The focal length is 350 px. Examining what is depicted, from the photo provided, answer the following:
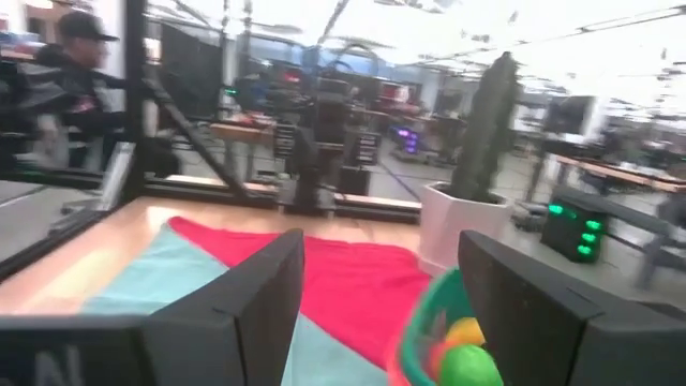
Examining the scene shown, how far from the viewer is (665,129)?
3.407 meters

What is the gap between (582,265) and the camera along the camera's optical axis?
3.186m

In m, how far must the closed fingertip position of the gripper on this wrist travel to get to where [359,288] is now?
0.401

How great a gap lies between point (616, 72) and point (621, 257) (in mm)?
2002

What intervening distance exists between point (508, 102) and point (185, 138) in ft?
2.011

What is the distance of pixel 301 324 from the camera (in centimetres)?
39.1

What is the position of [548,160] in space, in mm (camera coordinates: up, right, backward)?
(358, 2363, -3966)

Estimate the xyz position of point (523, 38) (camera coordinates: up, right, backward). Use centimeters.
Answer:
(182.0, 214.7, -408.4)

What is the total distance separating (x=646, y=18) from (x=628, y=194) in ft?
6.070

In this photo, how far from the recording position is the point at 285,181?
2.898 ft

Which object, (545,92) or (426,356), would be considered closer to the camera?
(426,356)

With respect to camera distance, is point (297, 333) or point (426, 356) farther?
point (297, 333)

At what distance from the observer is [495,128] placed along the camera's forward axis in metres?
0.519

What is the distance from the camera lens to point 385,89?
444.5 cm

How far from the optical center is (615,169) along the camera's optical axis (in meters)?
3.190

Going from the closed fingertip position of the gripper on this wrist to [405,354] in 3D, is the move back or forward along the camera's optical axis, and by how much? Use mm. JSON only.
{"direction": "forward", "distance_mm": 132}

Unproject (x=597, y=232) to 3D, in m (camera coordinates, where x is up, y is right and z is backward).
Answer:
(-0.378, 2.362, -3.185)

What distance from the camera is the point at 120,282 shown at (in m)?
0.421

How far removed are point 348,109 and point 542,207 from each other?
3.919m

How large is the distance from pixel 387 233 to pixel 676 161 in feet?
12.896

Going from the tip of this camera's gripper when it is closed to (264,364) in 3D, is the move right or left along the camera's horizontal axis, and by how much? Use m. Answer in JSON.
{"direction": "left", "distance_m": 0.028}

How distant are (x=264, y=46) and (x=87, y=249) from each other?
283.7cm

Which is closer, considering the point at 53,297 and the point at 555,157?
the point at 53,297

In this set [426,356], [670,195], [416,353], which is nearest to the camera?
[416,353]

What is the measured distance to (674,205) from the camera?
9.258ft

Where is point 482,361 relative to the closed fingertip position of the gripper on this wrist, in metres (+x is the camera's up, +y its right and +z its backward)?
(-0.120, 0.103, -0.170)

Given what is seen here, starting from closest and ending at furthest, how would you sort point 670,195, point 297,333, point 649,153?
point 297,333, point 670,195, point 649,153
